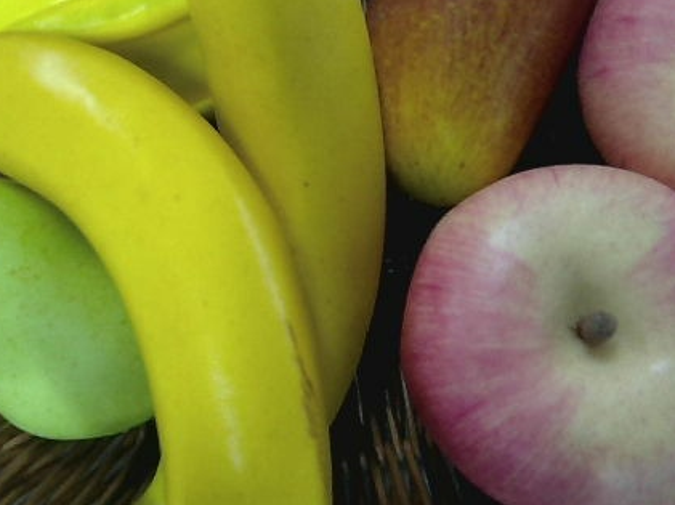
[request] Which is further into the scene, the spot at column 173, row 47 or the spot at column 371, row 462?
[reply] the spot at column 371, row 462
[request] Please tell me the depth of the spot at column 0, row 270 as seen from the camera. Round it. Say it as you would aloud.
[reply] sixteen centimetres
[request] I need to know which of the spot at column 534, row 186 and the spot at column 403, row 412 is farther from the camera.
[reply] the spot at column 403, row 412
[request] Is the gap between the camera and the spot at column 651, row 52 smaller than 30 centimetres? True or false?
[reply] true
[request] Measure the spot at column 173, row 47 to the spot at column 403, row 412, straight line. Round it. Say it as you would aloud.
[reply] thirteen centimetres
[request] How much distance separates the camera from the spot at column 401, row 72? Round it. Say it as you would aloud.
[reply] nineteen centimetres
